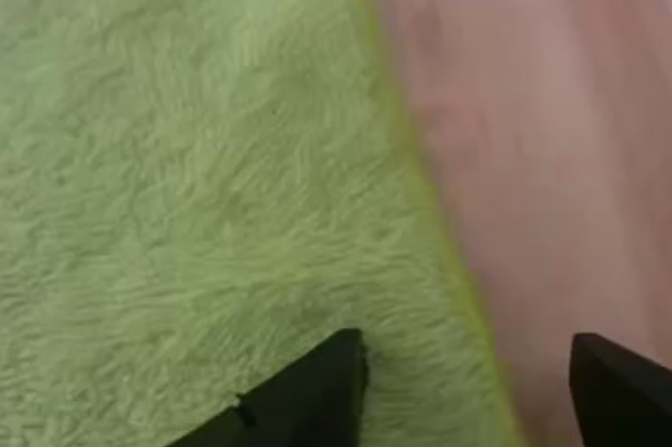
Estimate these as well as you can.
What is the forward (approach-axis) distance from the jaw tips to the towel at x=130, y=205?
6 mm.
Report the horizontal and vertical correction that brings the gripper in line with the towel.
Left 61 mm and up 27 mm.
